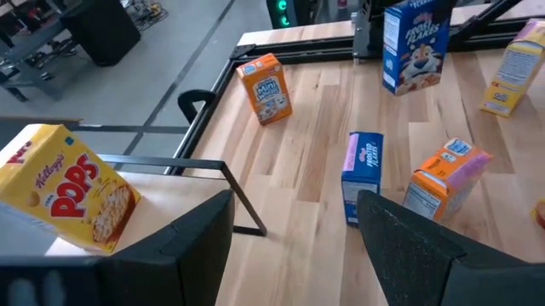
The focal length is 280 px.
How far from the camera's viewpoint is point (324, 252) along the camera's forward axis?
38.3cm

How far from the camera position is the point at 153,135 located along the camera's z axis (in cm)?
212.5

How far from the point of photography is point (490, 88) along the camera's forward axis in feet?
1.416

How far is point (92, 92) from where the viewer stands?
287.8cm

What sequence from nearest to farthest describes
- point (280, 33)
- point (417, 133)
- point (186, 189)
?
point (186, 189), point (417, 133), point (280, 33)

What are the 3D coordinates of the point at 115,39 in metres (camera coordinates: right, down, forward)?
(-1.841, -1.345, 3.164)

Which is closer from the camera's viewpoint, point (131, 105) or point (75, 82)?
point (131, 105)

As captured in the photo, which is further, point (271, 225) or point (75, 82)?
point (75, 82)

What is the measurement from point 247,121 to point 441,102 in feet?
1.239

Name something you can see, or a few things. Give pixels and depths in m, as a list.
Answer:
- shelf (170, 197): 0.316 m

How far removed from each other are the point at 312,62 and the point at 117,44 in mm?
3356

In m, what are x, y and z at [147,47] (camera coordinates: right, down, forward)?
(-1.520, -1.303, 3.289)

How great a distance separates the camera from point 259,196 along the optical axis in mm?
468

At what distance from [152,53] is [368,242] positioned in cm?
358.9

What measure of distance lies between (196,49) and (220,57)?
42.5 cm

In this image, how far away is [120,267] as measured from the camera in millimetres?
40

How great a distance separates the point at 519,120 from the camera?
437 millimetres

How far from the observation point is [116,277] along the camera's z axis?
0.039 metres
